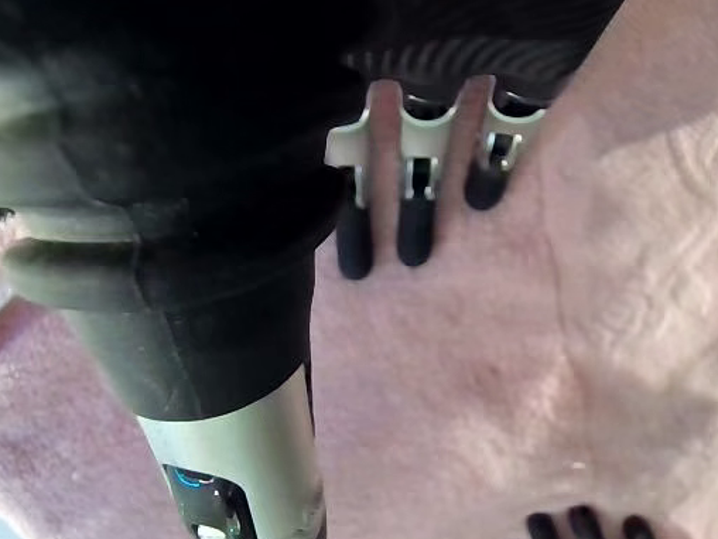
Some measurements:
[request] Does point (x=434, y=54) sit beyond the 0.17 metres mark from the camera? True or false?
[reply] False
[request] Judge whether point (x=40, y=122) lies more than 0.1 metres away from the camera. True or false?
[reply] False
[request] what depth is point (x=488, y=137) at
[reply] Depth: 0.156 metres.
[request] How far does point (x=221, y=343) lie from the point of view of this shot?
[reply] Approximately 0.068 metres.
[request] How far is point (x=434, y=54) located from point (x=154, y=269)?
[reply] About 0.067 metres.
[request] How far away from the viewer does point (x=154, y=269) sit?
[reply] About 0.057 metres.
